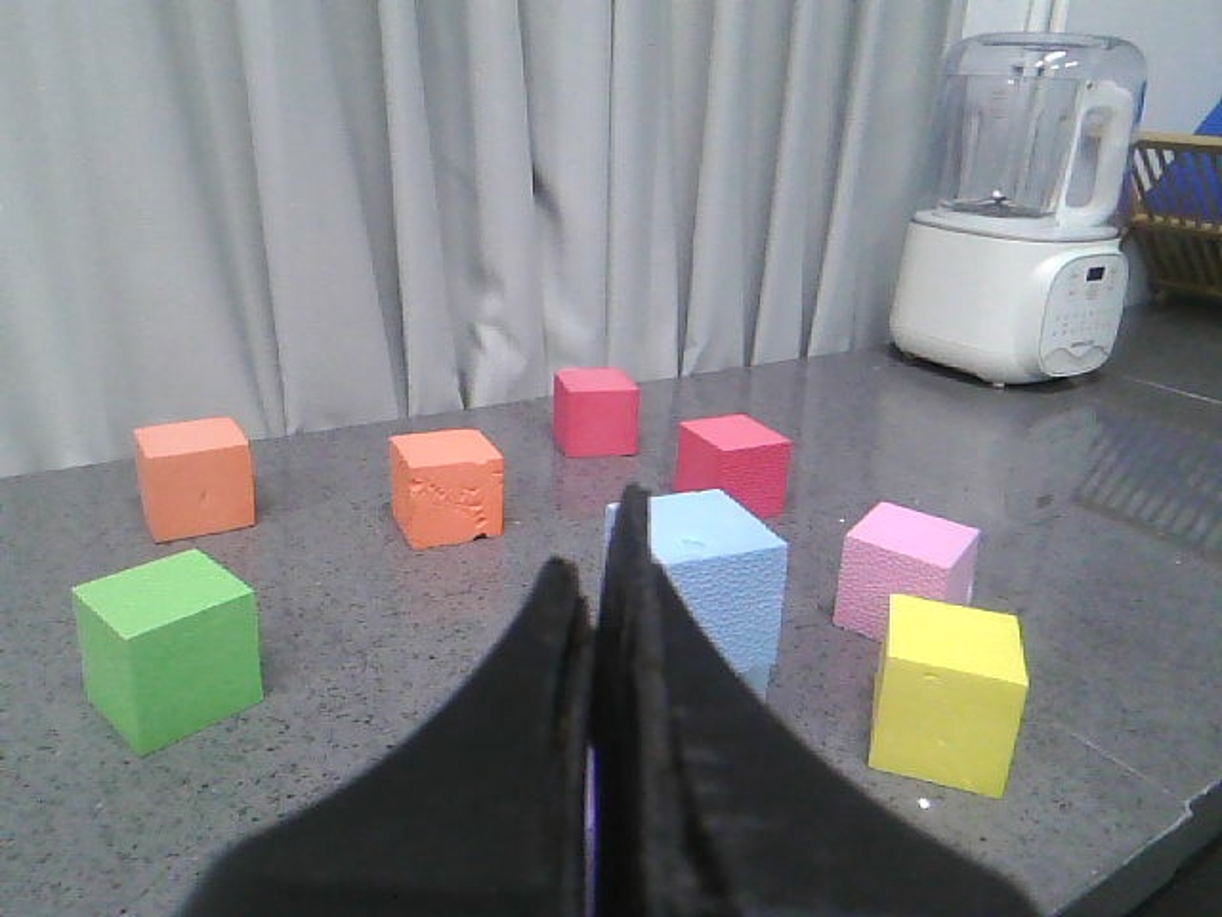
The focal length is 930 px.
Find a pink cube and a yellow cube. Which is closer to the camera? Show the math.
Pink cube: pixel (905, 553), depth ≈ 52.4 cm
Yellow cube: pixel (951, 667), depth ≈ 41.8 cm
Compare the depths: 41.8 < 52.4
Answer: yellow cube
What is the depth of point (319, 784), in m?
0.416
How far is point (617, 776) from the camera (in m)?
0.092
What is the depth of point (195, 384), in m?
0.750
